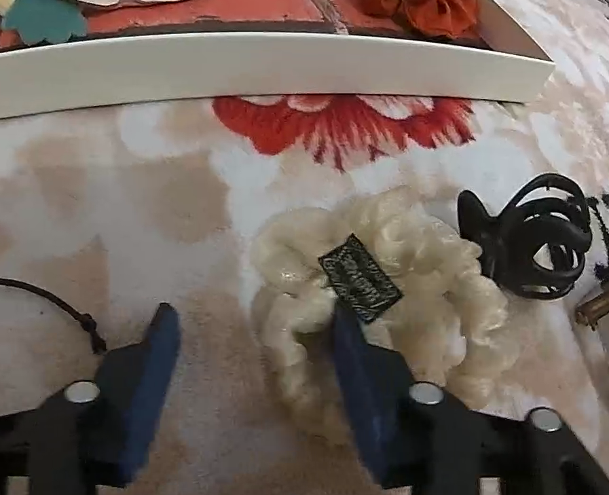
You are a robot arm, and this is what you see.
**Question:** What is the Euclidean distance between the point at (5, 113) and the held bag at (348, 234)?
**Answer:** I don't see the held bag anywhere in the frame.

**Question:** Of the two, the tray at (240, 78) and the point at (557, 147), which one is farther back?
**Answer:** the point at (557, 147)

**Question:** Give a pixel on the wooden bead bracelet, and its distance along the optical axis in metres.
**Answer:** I can't find the wooden bead bracelet in this picture.

